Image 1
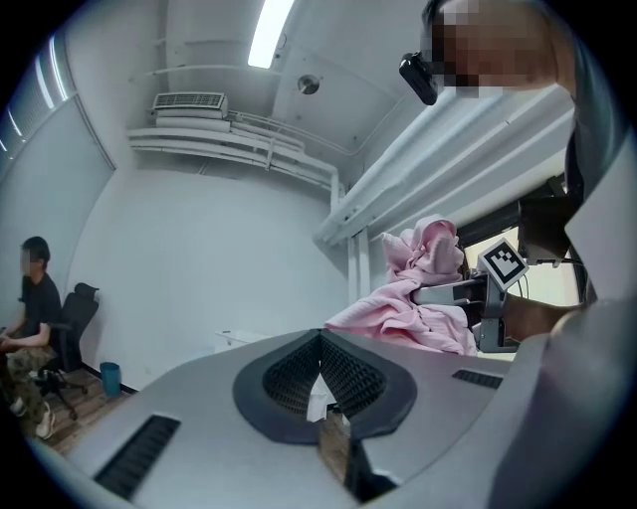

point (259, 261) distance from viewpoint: 143 cm
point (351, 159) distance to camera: 180 cm
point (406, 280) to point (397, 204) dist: 119 cm
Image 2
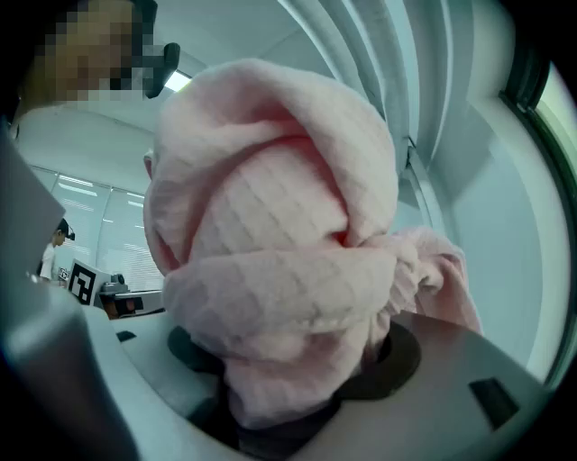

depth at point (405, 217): 114 cm
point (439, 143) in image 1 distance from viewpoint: 59 cm
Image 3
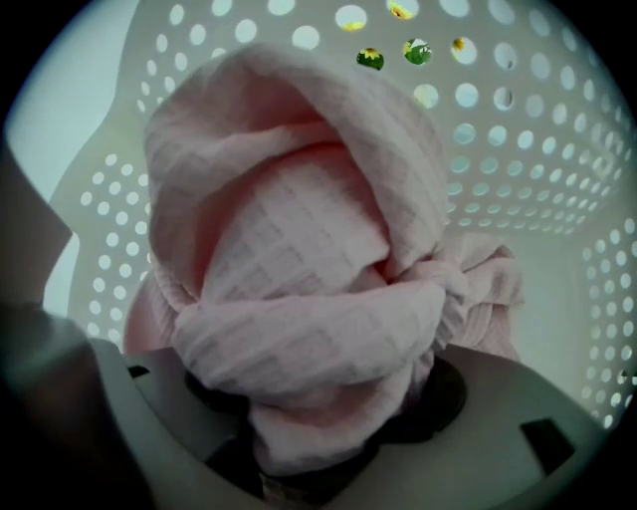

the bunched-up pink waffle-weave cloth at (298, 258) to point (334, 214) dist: 3 cm
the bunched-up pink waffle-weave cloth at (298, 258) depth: 8 cm
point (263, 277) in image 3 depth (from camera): 8 cm
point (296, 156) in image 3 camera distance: 9 cm
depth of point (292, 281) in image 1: 152 cm
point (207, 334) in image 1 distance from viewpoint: 105 cm
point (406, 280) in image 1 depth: 22 cm
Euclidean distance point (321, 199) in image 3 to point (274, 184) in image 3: 3 cm
